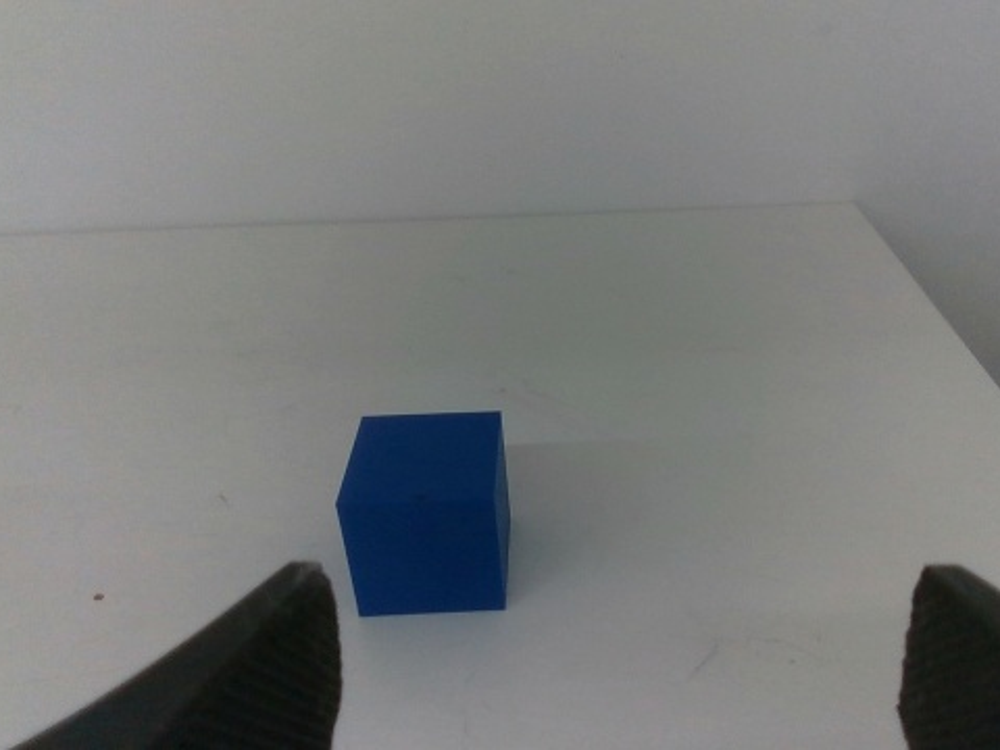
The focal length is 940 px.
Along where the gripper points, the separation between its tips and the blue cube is sixteen centimetres.
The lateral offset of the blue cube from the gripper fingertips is five centimetres left.
